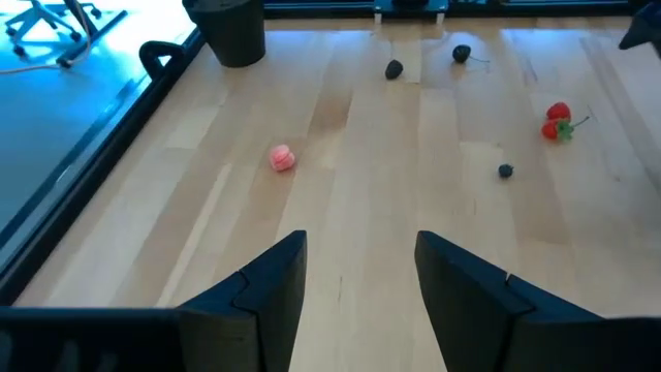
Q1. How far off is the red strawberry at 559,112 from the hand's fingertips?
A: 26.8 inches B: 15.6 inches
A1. B

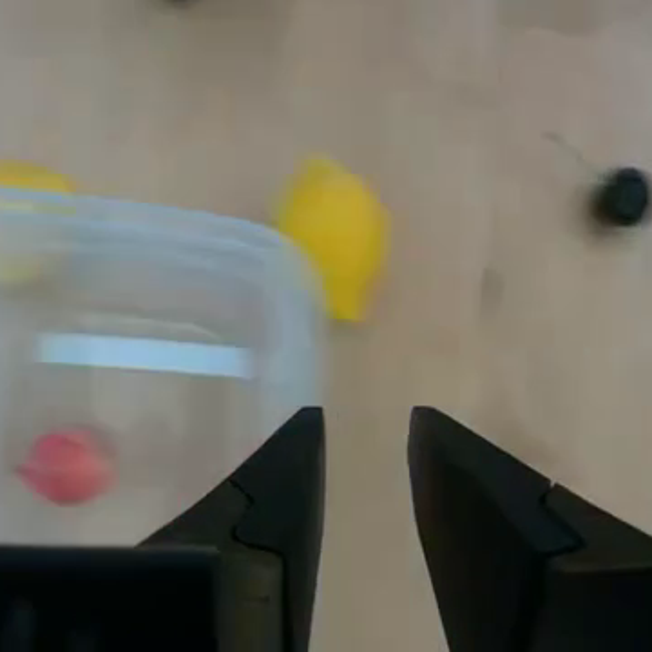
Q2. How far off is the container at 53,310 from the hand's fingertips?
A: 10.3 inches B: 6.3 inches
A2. B

